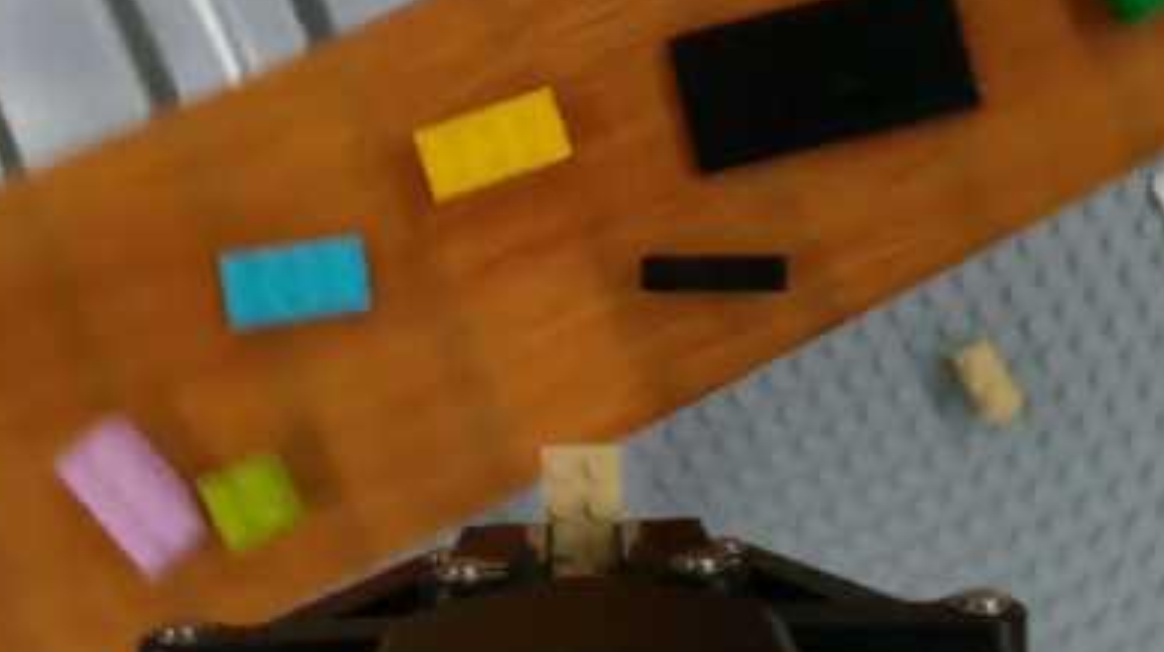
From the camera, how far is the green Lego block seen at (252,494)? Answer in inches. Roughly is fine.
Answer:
12 inches.
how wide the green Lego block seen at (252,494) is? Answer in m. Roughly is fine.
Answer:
0.02 meters.
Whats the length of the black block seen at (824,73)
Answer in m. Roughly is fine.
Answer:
0.06 meters.
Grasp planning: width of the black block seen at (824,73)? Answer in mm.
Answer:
31 millimeters.
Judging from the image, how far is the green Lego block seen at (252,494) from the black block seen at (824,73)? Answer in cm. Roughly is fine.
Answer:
16 centimeters.
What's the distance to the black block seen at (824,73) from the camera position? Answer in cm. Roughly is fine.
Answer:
30 centimeters.
